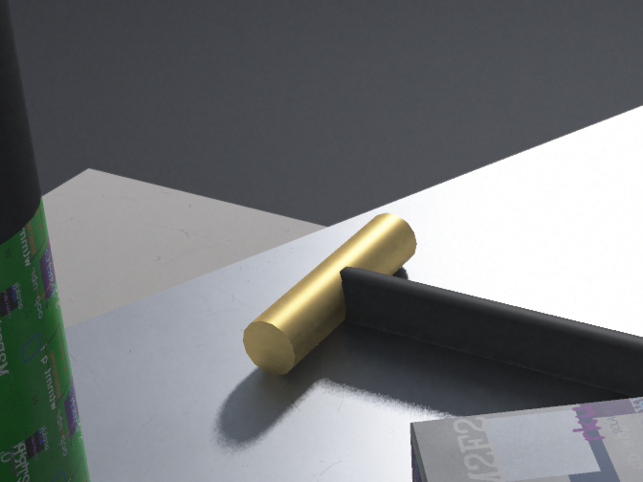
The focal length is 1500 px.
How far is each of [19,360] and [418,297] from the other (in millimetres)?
238

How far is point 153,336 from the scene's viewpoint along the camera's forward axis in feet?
2.254

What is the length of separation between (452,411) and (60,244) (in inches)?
9.92

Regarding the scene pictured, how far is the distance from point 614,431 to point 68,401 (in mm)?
177

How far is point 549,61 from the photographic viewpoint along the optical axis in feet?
8.633

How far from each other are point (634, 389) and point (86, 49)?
2329mm

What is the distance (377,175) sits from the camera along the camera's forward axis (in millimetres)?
2274

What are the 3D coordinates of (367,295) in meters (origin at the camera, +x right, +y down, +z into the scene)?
(0.021, 0.024, 0.665)

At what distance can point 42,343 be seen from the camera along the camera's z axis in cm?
46.8

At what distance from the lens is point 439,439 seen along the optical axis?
19.02 inches

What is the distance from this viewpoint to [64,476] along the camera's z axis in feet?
1.613

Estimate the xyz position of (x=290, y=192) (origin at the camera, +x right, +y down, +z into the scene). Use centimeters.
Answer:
(-4.6, -7.2, 224.1)

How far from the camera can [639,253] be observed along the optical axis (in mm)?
725

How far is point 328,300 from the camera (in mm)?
663

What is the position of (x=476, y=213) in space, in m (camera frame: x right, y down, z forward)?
(0.080, -0.014, 0.773)

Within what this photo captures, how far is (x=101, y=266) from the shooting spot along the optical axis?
2.458 ft

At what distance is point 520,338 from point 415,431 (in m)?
0.152
